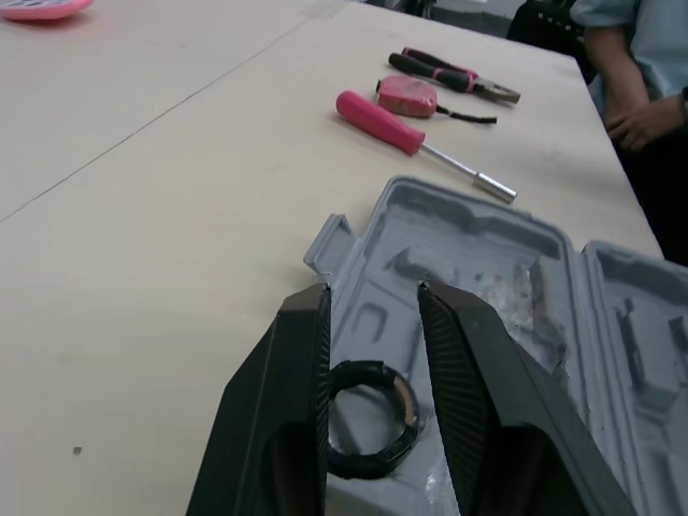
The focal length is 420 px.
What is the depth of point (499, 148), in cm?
41.0
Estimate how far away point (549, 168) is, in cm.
39.7
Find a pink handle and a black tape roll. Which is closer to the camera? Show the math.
Pink handle: pixel (367, 115), depth ≈ 36.9 cm
Black tape roll: pixel (371, 373), depth ≈ 17.7 cm
Depths: 17.7 < 36.9
Answer: black tape roll
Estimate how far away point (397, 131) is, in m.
0.36
